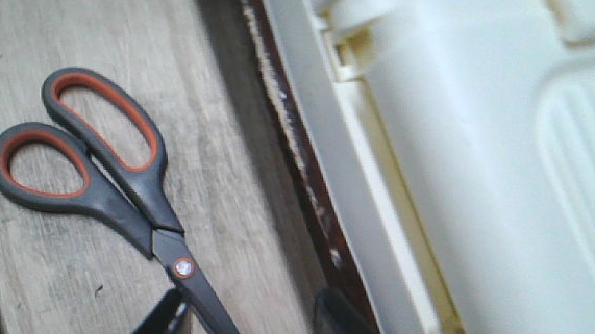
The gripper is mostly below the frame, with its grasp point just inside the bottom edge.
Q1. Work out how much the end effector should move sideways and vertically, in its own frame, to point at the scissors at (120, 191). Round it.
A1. 7 cm left; 2 cm down

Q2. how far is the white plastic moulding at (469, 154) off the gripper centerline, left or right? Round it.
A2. 7 cm right

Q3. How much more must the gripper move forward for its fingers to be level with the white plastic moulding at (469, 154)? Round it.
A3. 6 cm

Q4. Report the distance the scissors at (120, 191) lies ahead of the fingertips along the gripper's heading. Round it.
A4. 14 cm

